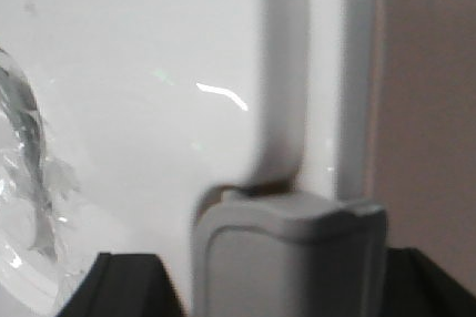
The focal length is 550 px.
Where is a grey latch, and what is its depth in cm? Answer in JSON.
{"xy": [289, 264], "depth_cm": 7.8}
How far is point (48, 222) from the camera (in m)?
0.151
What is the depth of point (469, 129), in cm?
11.5
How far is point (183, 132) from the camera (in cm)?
10.2
